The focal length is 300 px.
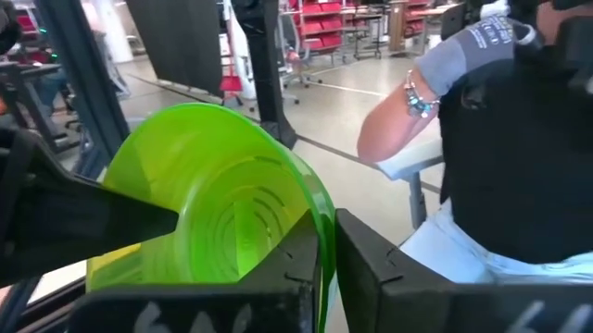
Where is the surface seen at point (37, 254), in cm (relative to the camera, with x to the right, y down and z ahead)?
(-10.4, 3.4, 11.8)

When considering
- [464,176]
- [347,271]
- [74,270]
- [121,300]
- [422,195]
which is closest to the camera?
[121,300]

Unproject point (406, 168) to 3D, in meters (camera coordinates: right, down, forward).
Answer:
(0.304, -0.002, 0.851)

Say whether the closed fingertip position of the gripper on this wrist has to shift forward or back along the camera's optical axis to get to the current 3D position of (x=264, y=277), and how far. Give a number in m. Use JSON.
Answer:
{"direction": "back", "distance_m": 0.050}

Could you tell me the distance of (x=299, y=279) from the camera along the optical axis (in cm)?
5.9

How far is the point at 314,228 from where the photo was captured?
3.41 inches

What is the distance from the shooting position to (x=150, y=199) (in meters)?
0.158

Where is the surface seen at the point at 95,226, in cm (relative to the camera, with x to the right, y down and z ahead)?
(-9.2, 2.6, 13.4)

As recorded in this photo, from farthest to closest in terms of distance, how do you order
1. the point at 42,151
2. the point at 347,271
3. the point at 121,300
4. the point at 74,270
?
the point at 74,270
the point at 42,151
the point at 347,271
the point at 121,300

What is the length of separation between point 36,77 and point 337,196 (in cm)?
304.4

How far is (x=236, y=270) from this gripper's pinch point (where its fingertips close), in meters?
0.078

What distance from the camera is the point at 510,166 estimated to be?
0.579 m

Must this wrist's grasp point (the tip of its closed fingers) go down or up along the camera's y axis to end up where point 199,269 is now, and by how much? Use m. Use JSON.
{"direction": "down", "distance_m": 0.036}

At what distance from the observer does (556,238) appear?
602 mm

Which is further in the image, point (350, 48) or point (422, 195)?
point (350, 48)

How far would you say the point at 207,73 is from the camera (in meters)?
4.237

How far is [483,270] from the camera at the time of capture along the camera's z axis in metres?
0.736

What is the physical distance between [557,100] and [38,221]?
649mm

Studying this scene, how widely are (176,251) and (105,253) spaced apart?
34 mm

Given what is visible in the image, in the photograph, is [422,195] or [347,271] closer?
[347,271]

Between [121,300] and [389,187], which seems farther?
[389,187]

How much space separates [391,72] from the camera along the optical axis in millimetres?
5311

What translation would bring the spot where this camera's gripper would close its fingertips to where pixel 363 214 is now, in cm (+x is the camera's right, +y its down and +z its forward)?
(41.9, 27.9, 188.6)

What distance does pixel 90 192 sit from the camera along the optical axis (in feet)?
0.430

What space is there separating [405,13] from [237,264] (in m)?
6.560

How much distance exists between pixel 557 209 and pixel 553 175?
0.270 feet

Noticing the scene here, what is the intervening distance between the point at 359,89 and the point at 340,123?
1504 millimetres
